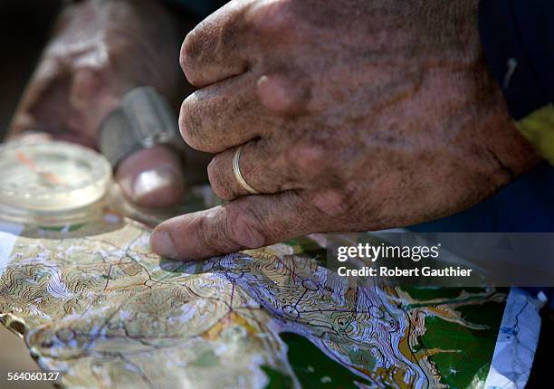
The distance from the camera to the silver ring at (239, 174) is 376 mm.
